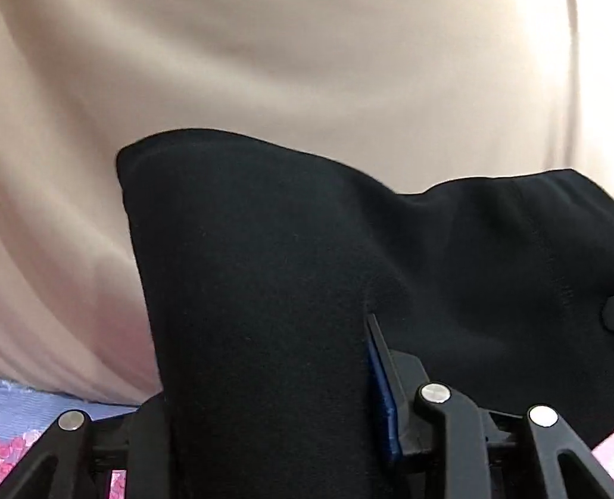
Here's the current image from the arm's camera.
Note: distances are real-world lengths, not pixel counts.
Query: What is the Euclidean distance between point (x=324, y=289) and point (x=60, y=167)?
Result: Roughly 33.7 cm
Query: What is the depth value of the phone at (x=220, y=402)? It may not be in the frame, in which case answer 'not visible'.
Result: not visible
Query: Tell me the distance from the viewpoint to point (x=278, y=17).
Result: Roughly 31.2 cm
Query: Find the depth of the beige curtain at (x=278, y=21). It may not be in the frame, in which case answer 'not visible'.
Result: Roughly 31.5 cm
